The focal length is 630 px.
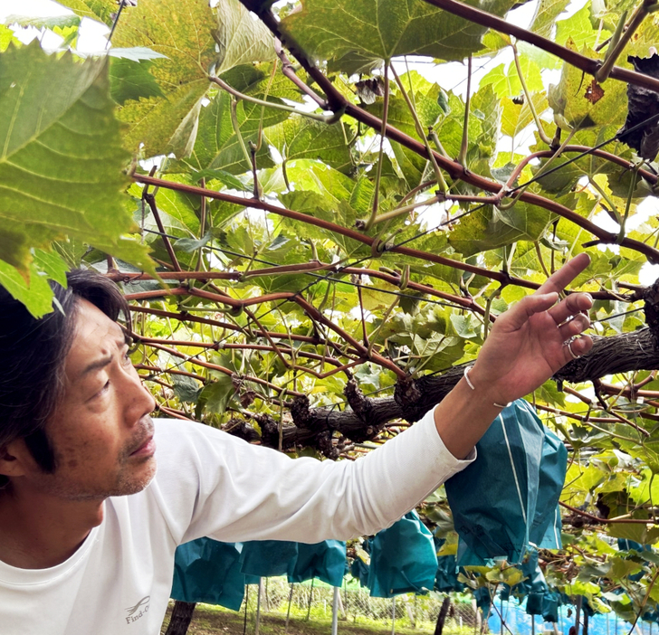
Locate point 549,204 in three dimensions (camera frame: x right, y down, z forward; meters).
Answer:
(0.24, -0.12, 0.68)

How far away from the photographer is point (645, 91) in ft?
1.69

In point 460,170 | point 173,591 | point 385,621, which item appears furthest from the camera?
point 385,621

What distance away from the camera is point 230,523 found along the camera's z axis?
45.7 inches

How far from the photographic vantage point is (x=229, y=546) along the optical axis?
8.25 ft

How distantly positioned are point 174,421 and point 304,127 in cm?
64

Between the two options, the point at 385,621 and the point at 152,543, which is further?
the point at 385,621

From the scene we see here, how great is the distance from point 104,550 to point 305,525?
13.9 inches

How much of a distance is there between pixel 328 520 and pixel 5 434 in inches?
22.1

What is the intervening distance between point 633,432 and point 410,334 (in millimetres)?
650

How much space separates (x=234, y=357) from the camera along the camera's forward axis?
5.56 ft

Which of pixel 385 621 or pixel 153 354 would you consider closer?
pixel 153 354

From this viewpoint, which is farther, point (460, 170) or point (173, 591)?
point (173, 591)

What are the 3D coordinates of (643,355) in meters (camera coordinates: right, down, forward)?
(0.47, 0.06, 0.95)

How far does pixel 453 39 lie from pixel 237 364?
1.33 meters

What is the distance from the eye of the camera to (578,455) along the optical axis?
2.08m

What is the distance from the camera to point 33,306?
26cm

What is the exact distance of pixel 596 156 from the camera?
2.27 feet

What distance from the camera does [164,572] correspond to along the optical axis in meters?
1.16

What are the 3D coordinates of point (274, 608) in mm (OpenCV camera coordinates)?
(-1181, 6275, 13570)

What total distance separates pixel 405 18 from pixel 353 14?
42 mm

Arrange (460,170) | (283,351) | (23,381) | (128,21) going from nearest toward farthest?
1. (128,21)
2. (460,170)
3. (23,381)
4. (283,351)

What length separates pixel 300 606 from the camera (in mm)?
13648
